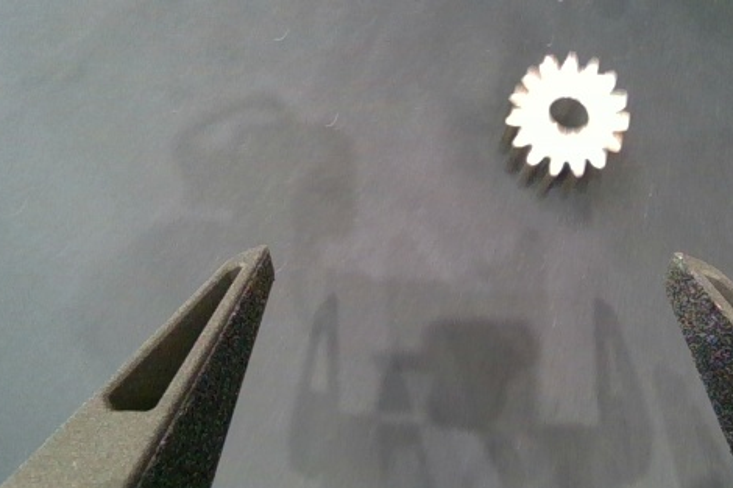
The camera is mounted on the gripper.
Measured side to side, is the gear at <568, 119> larger than 7.5 centimeters? True or false?

False.

